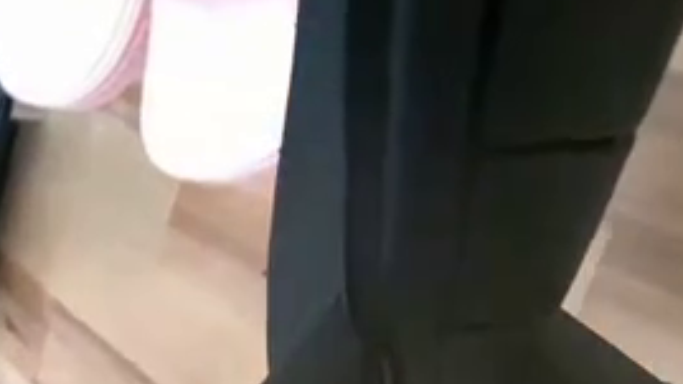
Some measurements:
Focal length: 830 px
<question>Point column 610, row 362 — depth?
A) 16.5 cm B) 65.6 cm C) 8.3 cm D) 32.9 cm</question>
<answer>C</answer>
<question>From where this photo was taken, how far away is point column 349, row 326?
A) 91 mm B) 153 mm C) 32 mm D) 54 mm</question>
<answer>A</answer>
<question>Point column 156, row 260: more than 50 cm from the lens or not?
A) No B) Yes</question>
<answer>A</answer>
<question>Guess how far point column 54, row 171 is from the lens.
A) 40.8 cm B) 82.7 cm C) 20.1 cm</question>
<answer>A</answer>
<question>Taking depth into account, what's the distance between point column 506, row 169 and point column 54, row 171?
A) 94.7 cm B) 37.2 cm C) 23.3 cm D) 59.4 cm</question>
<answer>B</answer>
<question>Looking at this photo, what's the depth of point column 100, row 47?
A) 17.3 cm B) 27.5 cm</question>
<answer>B</answer>
